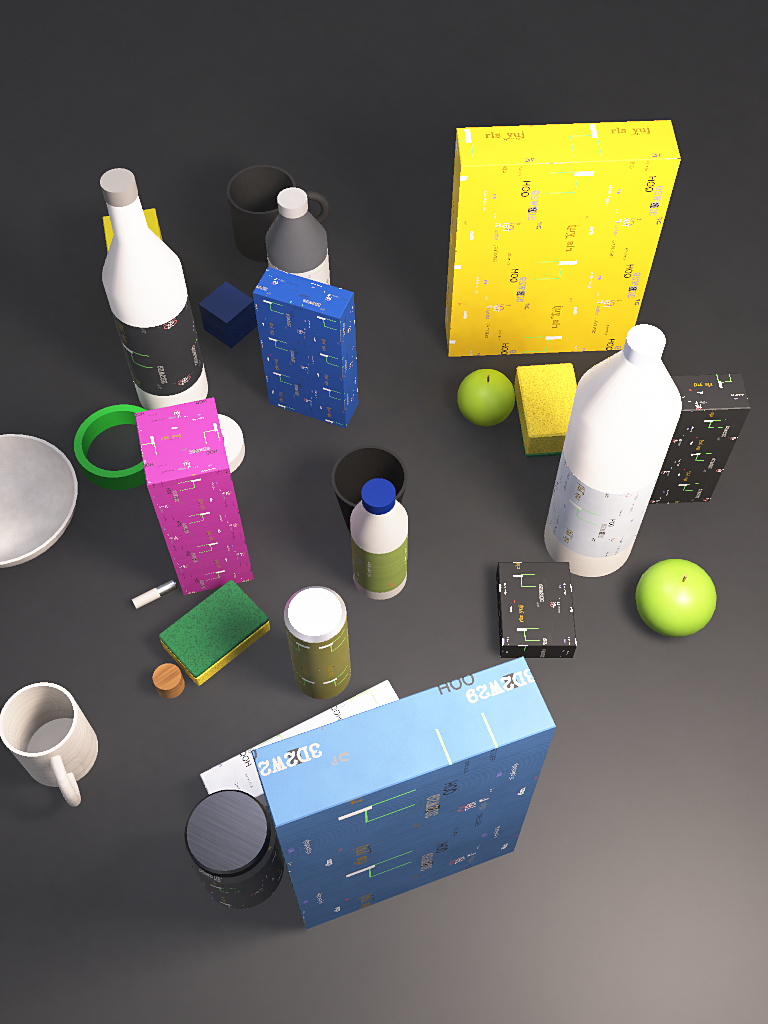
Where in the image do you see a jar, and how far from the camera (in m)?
[234,848], 0.892 m

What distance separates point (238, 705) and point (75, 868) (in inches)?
7.81

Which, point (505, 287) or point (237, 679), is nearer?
point (237, 679)

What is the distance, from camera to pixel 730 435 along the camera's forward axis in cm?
108.3

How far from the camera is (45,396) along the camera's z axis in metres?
1.260

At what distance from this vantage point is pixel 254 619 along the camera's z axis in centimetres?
109.2

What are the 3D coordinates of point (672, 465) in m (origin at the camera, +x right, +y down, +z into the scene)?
(0.280, -0.045, 1.123)

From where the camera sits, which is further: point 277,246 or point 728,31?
point 728,31

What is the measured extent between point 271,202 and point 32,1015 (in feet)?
2.978

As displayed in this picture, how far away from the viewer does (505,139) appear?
3.505 ft

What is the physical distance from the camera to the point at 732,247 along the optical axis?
1368 mm

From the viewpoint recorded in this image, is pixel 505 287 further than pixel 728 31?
No

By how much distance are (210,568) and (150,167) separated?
606 mm

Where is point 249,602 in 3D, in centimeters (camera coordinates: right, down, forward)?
(-12.8, 8.6, 110.1)

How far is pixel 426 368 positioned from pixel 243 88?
52.0 centimetres

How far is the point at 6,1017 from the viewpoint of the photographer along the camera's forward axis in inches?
36.88

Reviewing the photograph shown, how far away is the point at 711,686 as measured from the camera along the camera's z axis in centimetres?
108.1

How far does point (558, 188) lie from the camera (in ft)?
3.539
